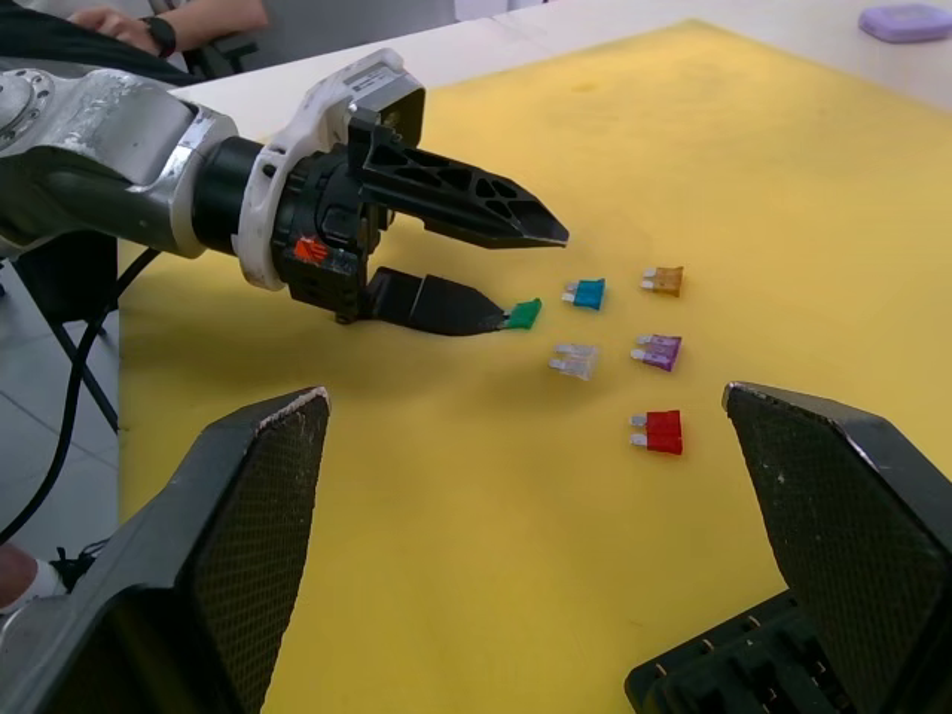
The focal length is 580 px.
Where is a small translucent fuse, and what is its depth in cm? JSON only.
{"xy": [659, 278], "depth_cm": 28.8}
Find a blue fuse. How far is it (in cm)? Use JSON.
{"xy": [586, 293], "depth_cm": 28.3}
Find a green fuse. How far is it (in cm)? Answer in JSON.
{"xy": [524, 316], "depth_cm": 27.8}
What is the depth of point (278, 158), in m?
0.219
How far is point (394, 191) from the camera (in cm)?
21.2
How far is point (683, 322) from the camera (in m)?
0.269
